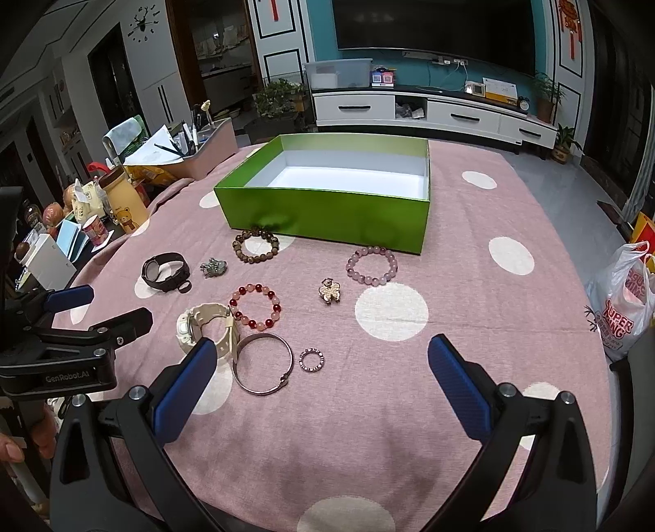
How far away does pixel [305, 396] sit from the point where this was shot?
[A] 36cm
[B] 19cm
B
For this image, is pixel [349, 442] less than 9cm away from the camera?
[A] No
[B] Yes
A
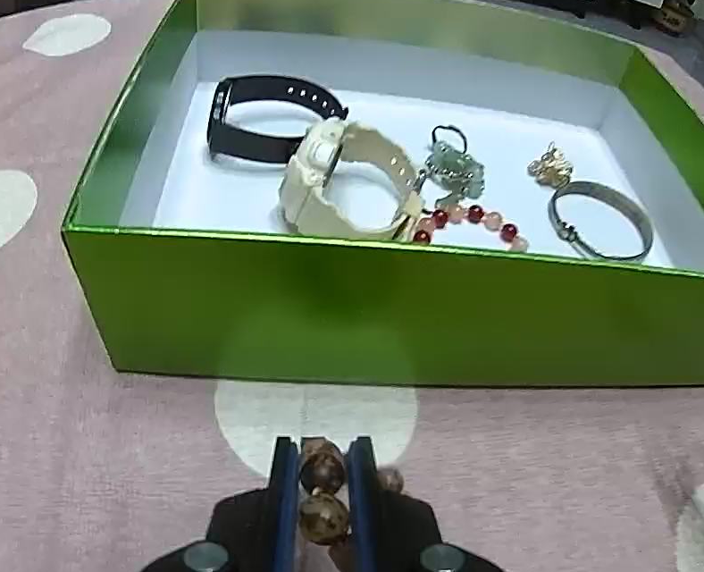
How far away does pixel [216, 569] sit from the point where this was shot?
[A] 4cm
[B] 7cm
B
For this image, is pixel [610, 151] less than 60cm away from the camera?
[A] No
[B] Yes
B
